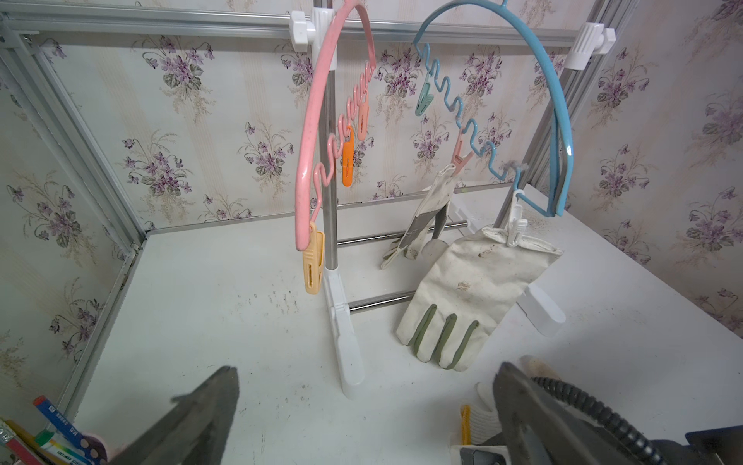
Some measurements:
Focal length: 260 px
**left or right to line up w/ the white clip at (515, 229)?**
right

